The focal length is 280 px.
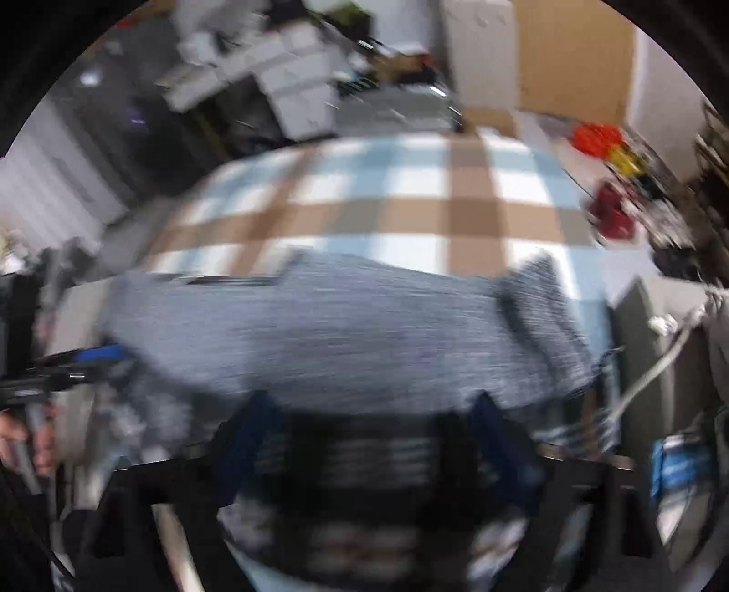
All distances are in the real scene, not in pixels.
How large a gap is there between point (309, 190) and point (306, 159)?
0.315ft

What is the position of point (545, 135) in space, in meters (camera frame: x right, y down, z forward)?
(0.876, -0.922, 1.012)

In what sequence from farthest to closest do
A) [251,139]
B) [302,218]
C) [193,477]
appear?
[251,139], [302,218], [193,477]

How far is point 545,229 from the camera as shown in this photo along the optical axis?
0.238 m

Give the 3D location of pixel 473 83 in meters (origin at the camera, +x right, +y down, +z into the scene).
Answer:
(0.411, -0.958, 0.804)

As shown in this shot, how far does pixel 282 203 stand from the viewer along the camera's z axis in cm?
34.5

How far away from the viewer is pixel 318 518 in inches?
5.16

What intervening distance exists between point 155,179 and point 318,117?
1364 mm

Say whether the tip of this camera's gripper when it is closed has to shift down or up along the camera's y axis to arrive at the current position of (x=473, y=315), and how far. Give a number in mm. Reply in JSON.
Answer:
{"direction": "up", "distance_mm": 37}

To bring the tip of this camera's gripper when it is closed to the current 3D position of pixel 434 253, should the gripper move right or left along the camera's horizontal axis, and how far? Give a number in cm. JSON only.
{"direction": "right", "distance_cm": 5.6}

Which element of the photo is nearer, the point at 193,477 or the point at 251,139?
the point at 193,477

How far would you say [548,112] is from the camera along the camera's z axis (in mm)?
1093

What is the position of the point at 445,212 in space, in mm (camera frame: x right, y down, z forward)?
(77, -110, 279)

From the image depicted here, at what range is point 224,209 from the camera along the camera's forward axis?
378mm

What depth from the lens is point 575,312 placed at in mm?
192

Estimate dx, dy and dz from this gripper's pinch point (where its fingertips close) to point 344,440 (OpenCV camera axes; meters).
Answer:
(-0.018, 0.035, 0.020)

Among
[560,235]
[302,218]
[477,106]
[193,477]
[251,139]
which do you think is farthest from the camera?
[251,139]

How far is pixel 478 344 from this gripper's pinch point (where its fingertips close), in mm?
62

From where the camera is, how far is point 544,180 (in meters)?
0.272

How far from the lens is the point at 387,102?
0.794 m

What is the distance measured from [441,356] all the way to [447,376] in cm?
1.2

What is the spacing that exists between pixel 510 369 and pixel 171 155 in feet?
6.663

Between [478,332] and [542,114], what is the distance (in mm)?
1817

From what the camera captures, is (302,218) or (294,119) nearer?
(302,218)

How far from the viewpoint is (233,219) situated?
1.170 feet

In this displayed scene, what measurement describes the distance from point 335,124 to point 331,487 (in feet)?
3.747

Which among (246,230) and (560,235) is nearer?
(560,235)
